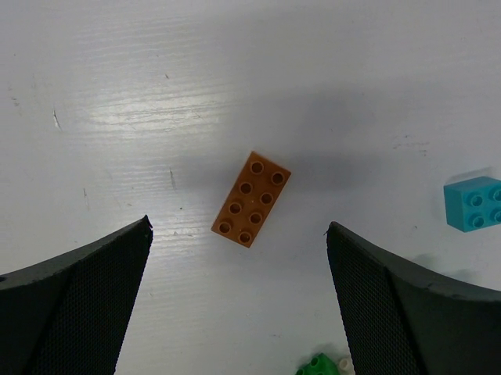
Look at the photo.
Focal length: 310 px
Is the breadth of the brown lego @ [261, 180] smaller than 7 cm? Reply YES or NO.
YES
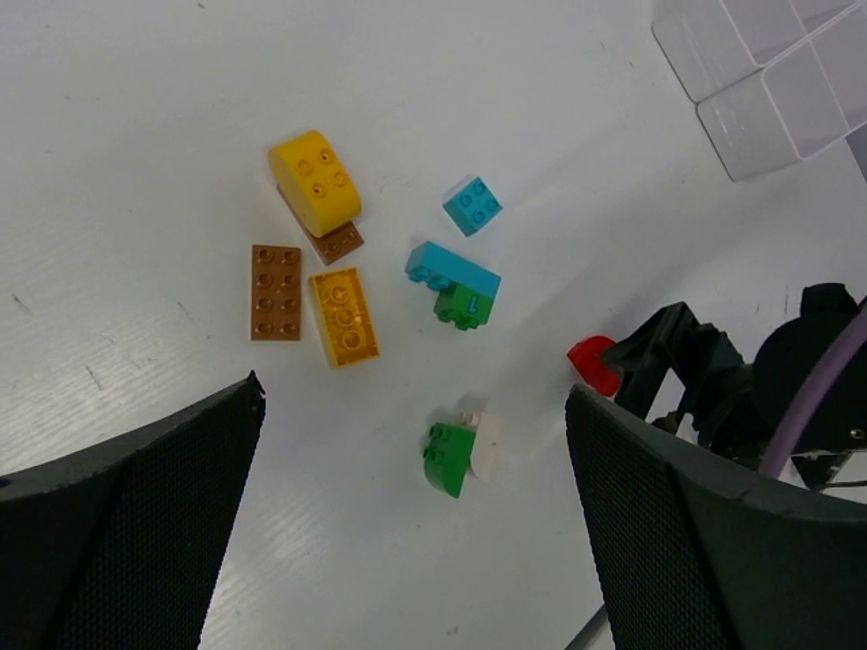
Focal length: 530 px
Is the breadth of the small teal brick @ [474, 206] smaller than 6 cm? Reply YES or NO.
YES
